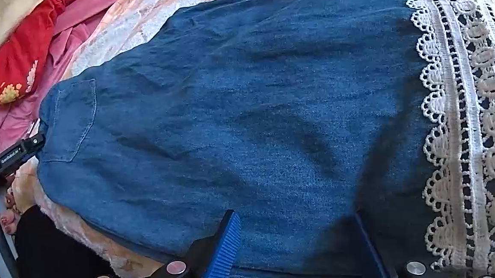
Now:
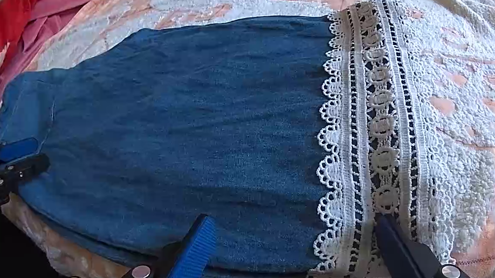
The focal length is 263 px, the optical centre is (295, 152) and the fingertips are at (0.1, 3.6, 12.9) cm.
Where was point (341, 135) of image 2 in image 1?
[447, 101]
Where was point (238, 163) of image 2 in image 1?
[343, 154]
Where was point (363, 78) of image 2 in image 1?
[460, 35]
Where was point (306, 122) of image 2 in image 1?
[406, 93]
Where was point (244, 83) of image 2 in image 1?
[319, 46]
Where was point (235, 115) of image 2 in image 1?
[319, 88]
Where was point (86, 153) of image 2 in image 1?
[143, 155]
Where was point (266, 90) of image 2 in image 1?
[349, 53]
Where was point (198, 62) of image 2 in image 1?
[257, 32]
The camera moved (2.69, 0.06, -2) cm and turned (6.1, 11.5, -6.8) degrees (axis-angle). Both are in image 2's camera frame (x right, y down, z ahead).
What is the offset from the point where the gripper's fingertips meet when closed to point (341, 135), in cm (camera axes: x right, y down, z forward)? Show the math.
Match in image 1: (447, 101)
Lens distortion: too large to triangulate
Depth: about 13.9 cm
Right of the camera = (x - centre x) * depth / focal length = (341 - 295) * 13.9 / 263 = 2.4 cm
Down from the camera = (y - centre y) * depth / focal length = (135 - 152) * 13.9 / 263 = -0.9 cm
Offset = (right, down, depth) - fingertips = (2.4, -0.9, 13.9) - (0.1, 3.6, 12.9) = (2.3, -4.5, 1.0) cm
Is that point where the fingertips would close? no
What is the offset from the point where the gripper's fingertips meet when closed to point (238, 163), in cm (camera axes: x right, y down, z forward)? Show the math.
Match in image 1: (343, 154)
Lens distortion: small
With the camera's turn undone = (343, 154) rotated by (-6.1, -11.5, 6.8) degrees = (288, 184)
Disparity in x = 288 - 238 = 50 px
Pixels from centre = 288 - 295 = -7 px
Depth = (focal length * move right - pixels from centre * move ahead) / disparity = (263 * 2.69 - (-7) * (-2)) / 50 = (707.47 - 14) / 50 = 693.47 / 50 = 13.9 cm
Right of the camera = (x - centre x) * depth / focal length = (238 - 295) * 13.9 / 263 = -3.0 cm
Down from the camera = (y - centre y) * depth / focal length = (163 - 152) * 13.9 / 263 = 0.6 cm
Offset = (right, down, depth) - fingertips = (-3.0, 0.6, 13.9) - (0.1, 3.6, 12.9) = (-3.1, -3.0, 1.0) cm
Is that point where the fingertips would close? no
